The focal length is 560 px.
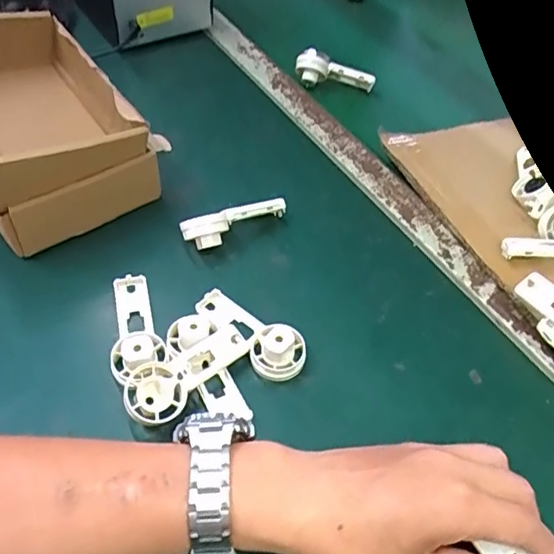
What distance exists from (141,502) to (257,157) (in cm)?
37.4

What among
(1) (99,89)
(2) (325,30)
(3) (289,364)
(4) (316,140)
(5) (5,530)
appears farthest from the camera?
(2) (325,30)

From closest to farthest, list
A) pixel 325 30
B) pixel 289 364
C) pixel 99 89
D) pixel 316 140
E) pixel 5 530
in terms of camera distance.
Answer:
1. pixel 5 530
2. pixel 289 364
3. pixel 99 89
4. pixel 316 140
5. pixel 325 30

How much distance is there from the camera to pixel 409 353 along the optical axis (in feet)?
1.39

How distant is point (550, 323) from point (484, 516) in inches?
7.32

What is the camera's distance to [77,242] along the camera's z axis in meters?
0.48

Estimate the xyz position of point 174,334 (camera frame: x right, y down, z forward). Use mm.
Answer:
(-75, 42, 409)

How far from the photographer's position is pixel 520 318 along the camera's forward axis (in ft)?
1.50

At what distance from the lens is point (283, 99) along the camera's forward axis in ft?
2.10

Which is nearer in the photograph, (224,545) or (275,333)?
(224,545)

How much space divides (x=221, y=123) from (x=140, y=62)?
13.2 cm

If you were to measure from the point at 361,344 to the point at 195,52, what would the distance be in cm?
45.7

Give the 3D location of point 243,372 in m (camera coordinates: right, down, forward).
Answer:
(-0.024, 0.069, 0.408)

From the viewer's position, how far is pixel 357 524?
28.9cm

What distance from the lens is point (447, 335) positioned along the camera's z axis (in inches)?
17.08

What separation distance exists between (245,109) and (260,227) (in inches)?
7.90

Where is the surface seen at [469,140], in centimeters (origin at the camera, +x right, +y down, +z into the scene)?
(20.5, -14.6, 60.2)

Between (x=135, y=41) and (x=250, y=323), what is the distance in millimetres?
419

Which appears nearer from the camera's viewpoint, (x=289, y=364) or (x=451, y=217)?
(x=289, y=364)

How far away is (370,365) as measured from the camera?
0.42m

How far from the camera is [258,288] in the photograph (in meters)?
0.45

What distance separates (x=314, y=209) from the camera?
0.51 m

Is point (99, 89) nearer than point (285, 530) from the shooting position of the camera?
No
